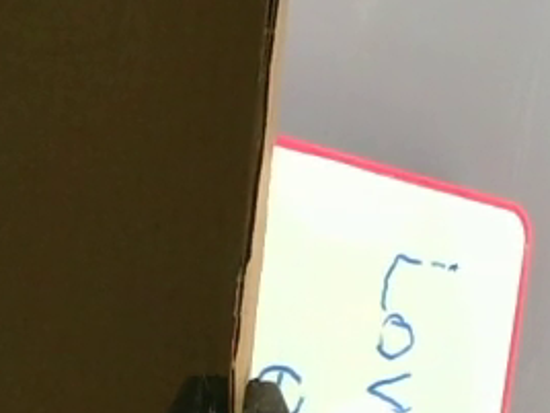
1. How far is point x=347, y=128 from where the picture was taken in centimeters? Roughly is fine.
62 centimetres
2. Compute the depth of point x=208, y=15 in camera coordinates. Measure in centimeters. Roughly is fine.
16 centimetres
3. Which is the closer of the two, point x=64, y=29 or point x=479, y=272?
point x=64, y=29
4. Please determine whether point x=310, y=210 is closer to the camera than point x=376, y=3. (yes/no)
yes
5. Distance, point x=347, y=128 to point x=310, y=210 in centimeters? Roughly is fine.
17 centimetres
